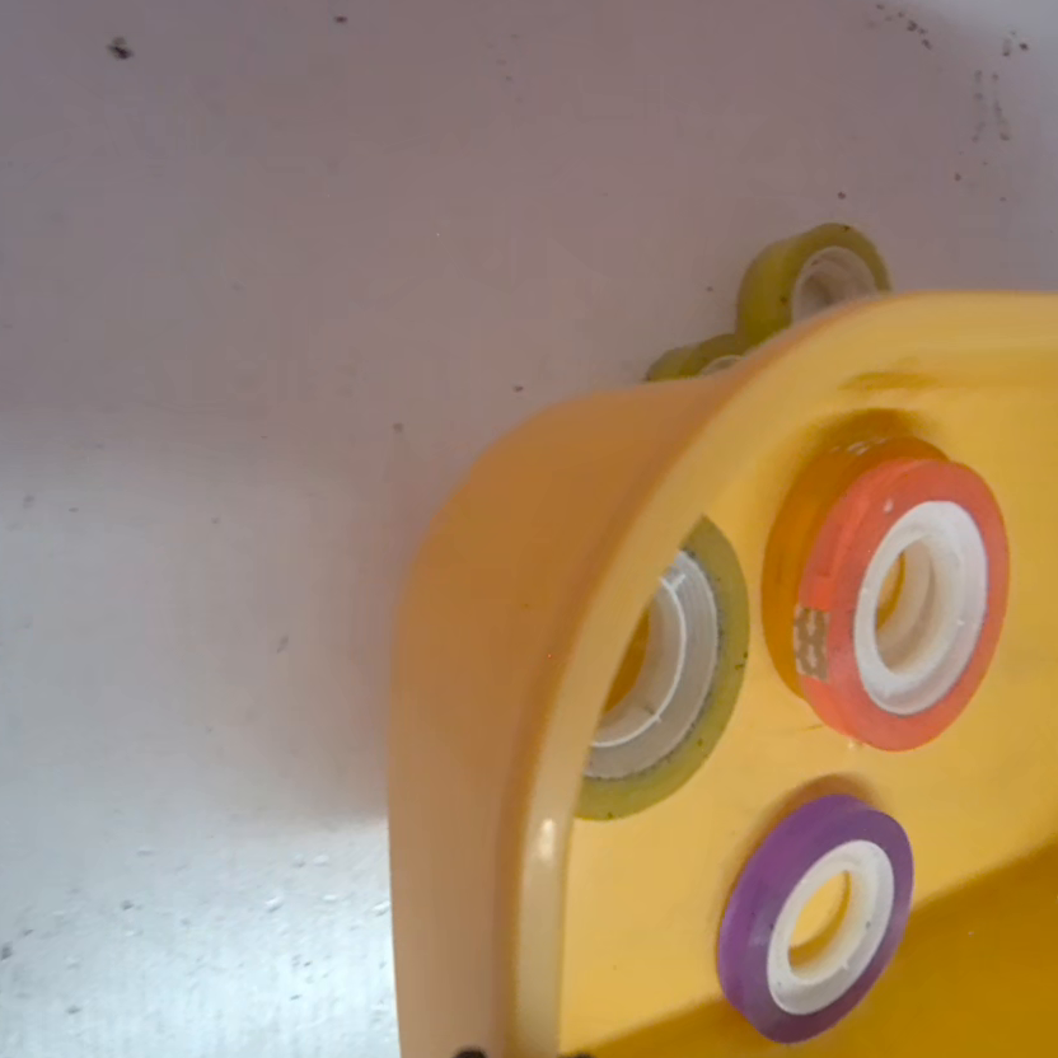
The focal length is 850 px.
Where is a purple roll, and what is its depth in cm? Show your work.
Pixel: (837, 838)
Opposite edges: (749, 1021), (879, 812)
Size in the image = sqrt((879 - 749)^2 + (1021 - 812)^2) = 246 px
Actual size: about 5.1 cm
Depth = focal length * actual size / size in the image = 850 * 5.1 / 246 = 17.6 cm
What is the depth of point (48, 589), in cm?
18.8
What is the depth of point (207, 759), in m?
0.21
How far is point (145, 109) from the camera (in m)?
0.19
